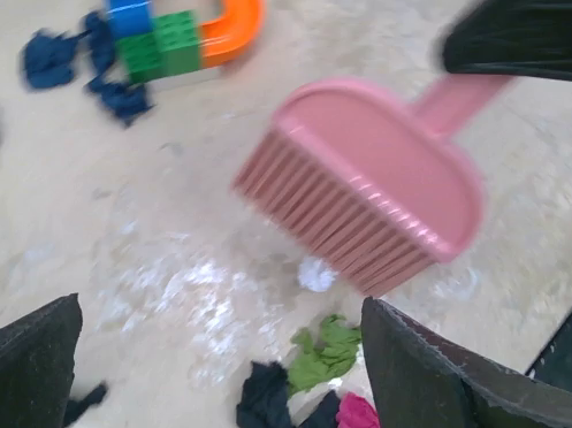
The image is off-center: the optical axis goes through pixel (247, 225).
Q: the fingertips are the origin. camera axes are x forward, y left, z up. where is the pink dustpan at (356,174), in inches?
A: (4.0, -2.5, 2.0)
